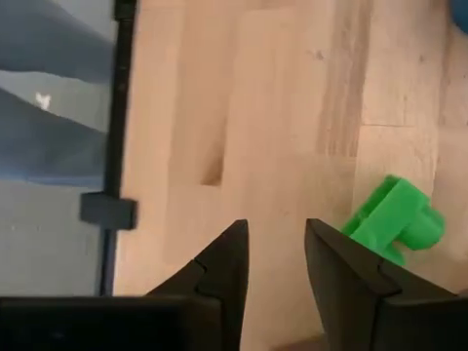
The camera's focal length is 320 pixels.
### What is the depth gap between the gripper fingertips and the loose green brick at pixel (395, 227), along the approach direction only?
Around 5.8 cm forward.

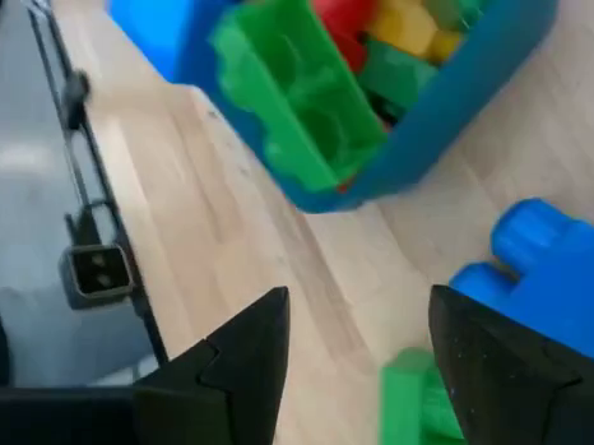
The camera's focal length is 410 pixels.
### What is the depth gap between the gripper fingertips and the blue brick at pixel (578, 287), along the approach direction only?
Around 2.3 cm forward.

